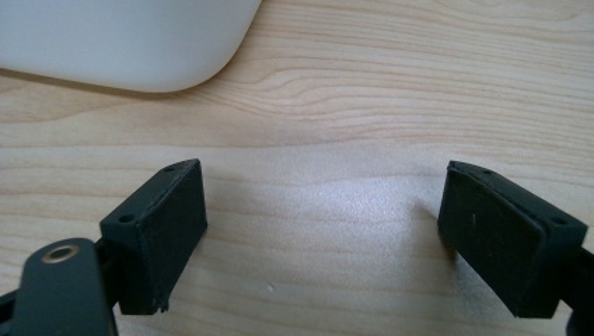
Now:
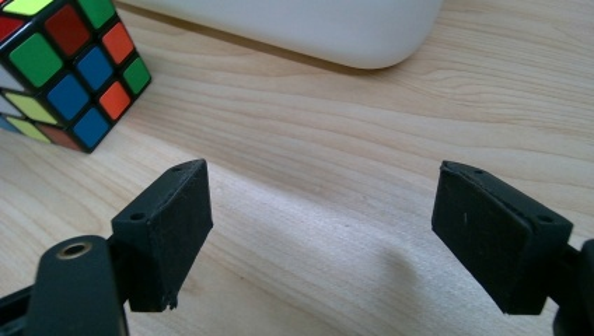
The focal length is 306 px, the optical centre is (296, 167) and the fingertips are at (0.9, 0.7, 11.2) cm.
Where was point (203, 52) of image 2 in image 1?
out of view
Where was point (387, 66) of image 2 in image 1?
[199, 83]
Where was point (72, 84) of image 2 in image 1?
out of view
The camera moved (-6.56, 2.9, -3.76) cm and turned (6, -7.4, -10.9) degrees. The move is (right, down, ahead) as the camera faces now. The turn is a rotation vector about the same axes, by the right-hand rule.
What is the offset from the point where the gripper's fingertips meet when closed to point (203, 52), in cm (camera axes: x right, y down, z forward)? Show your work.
In image 1: out of view, so can't triangulate
Depth ≈ 18.5 cm
Right of the camera = (x - centre x) × depth / focal length = (203 - 296) × 18.5 / 306 = -5.6 cm
Down from the camera = (y - centre y) × depth / focal length = (52 - 167) × 18.5 / 306 = -7.0 cm
Offset = (right, down, depth) - fingertips = (-5.6, -7.0, 18.5) - (0.9, 0.7, 11.2) = (-6.5, -7.7, 7.3) cm
Between the fingers? no
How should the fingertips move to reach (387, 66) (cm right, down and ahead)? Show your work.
In image 1: (199, 83)
Lens distortion: small
Without the rotation = (199, 83) rotated by (-6, 7.4, 10.9) degrees = (256, 106)
Disparity in x = 256 - 387 = -131 px
Pixels from centre = 256 - 296 = -40 px
Depth = (focal length × move right - pixels from centre × move ahead) / disparity = (306 × (-6.56) - (-40) × (-3.76)) / (-131) = (-2007.36 - 150.4) / (-131) = -2157.76 / (-131) = 16.5 cm
Right of the camera = (x - centre x) × depth / focal length = (387 - 296) × 16.5 / 306 = 4.9 cm
Down from the camera = (y - centre y) × depth / focal length = (66 - 167) × 16.5 / 306 = -5.4 cm
Offset = (right, down, depth) - fingertips = (4.9, -5.4, 16.5) - (0.9, 0.7, 11.2) = (4.0, -6.1, 5.3) cm
Between the fingers? no
